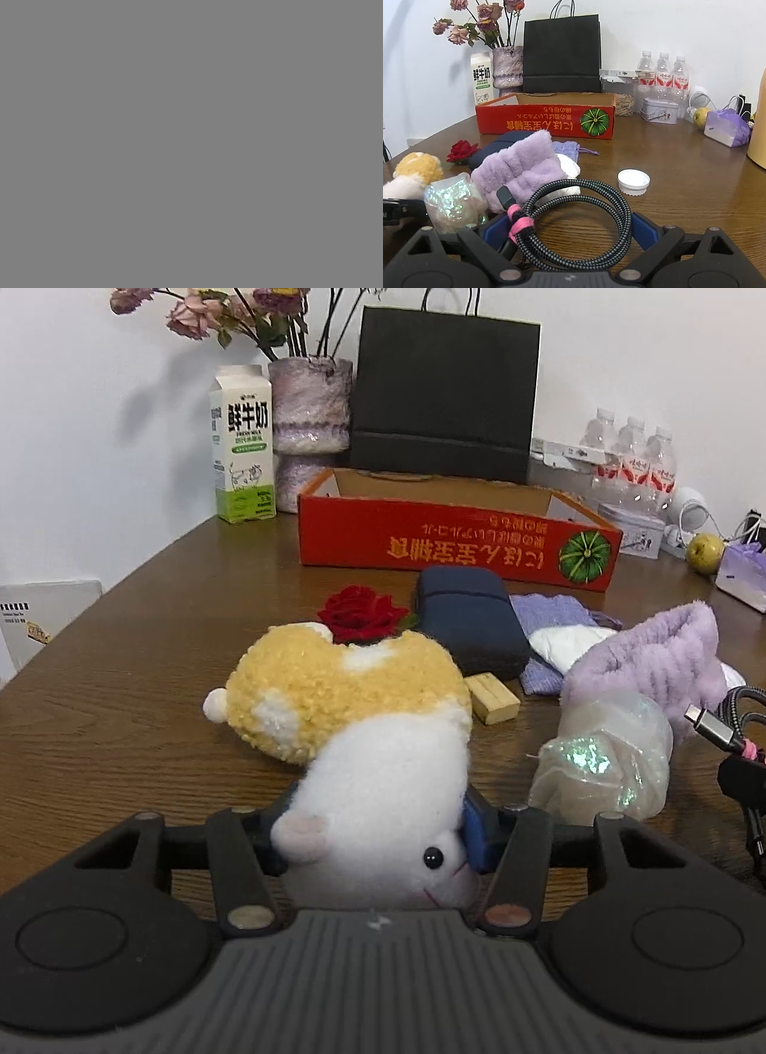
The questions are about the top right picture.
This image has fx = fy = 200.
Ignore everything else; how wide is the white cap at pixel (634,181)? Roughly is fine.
42mm
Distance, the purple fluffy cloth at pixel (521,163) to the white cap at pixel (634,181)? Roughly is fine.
144mm
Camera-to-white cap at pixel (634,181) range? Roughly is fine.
251mm
